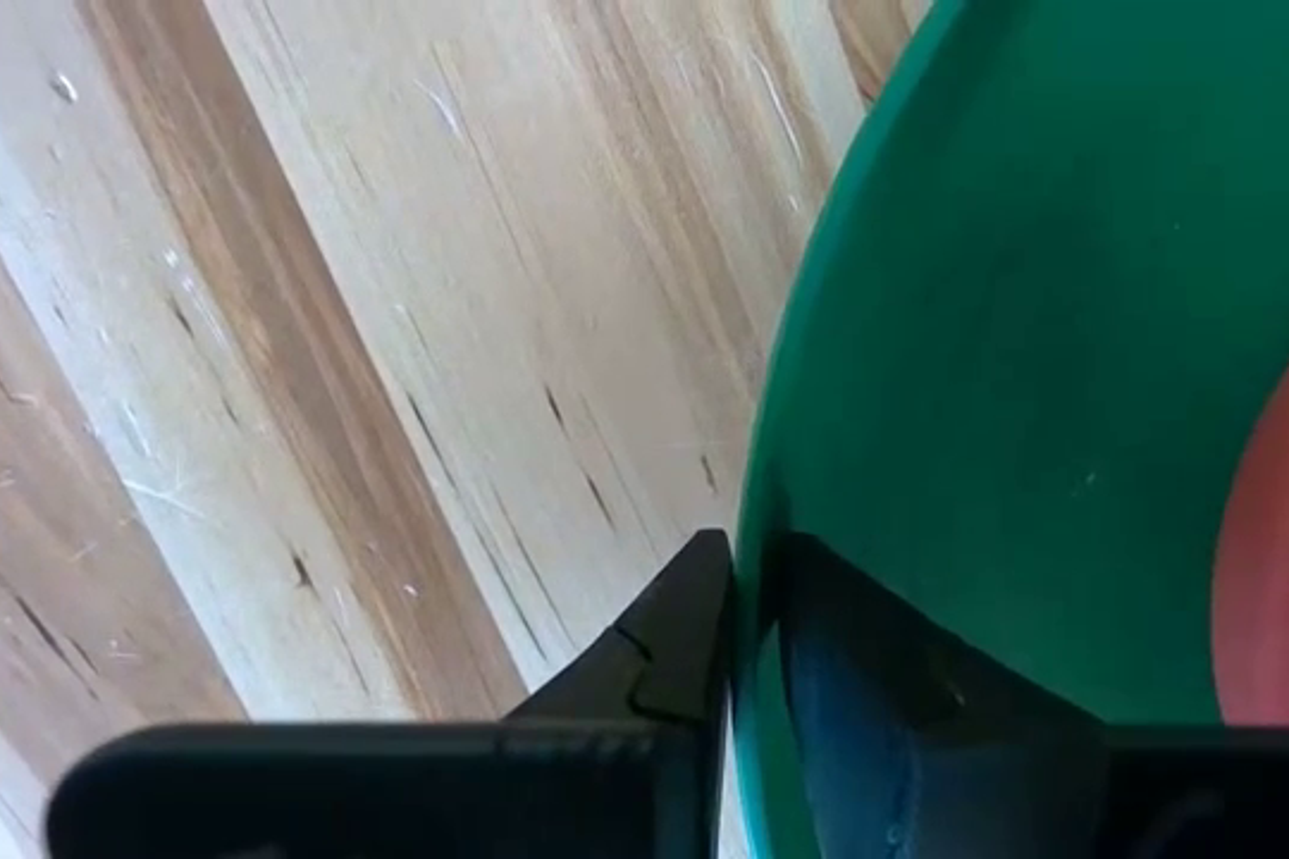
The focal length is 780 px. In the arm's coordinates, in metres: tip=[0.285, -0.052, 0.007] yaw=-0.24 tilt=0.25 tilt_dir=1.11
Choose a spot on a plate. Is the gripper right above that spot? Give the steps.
Plate: pixel (977, 382)
Spot straight below the gripper: (748, 534)
Offset right in the picture: about 0.034 m
Offset up in the picture: about 0.026 m
Picture right, in the arm's axes = (cos(yaw), sin(yaw)) = (cos(-0.24), sin(-0.24)) = (0.971, -0.238)
Picture up, in the arm's axes = (-sin(yaw), cos(yaw)) = (0.238, 0.971)
Move = offset right * picture right + offset up * picture up = 0.034 * (0.971, -0.238) + 0.026 * (0.238, 0.971) = (0.039, 0.017) m
New position = tip + move = (0.285, -0.052) + (0.039, 0.017) = (0.324, -0.035) m
Distance to move = sqrt(0.039^2 + 0.017^2) = 0.043 m
Lined up (within 0.02 m)? 0.043 >= 0.02, so no
